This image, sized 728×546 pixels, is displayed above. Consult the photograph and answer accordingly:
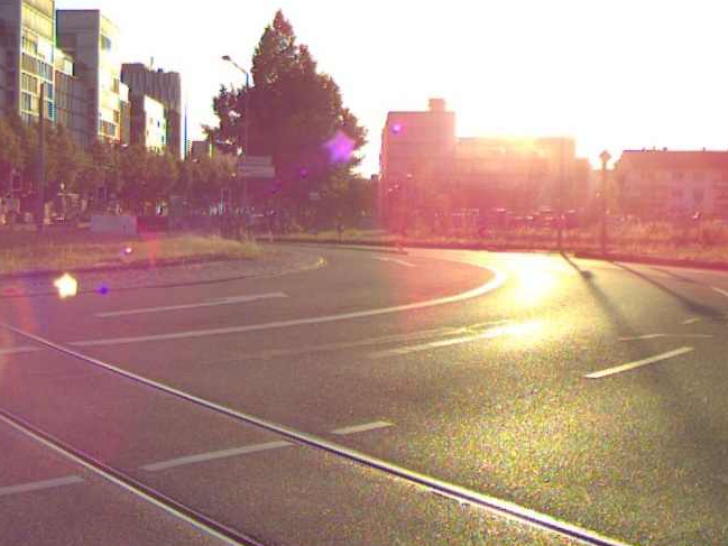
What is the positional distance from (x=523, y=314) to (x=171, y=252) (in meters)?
9.94

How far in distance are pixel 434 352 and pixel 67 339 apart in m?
3.21

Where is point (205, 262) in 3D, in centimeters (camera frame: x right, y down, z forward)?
(-281, -17, 1928)

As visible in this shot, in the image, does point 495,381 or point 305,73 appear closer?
point 495,381

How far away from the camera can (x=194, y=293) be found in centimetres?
1398

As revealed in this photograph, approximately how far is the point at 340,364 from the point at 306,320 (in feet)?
9.56

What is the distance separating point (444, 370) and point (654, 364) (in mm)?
2016

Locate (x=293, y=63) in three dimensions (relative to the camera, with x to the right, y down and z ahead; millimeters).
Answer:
(-4918, -13822, 74837)

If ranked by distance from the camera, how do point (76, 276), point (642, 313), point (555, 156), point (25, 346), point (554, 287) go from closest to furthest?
1. point (25, 346)
2. point (642, 313)
3. point (76, 276)
4. point (554, 287)
5. point (555, 156)

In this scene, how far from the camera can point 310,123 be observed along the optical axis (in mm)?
74360

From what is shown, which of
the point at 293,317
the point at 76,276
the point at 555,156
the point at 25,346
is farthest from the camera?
the point at 555,156

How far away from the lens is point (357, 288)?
51.6 ft

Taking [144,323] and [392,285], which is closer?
[144,323]

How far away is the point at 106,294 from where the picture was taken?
13.6 meters

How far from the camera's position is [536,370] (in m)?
9.12

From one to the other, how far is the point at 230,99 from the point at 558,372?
229ft

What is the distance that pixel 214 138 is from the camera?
256 ft

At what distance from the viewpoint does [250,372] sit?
851cm

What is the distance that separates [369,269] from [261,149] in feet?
155

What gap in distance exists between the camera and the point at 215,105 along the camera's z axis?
77.5 metres

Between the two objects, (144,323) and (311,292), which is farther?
(311,292)

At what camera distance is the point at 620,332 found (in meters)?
11.8

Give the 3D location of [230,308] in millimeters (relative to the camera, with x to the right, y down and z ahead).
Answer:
(-1523, 389, 12433)
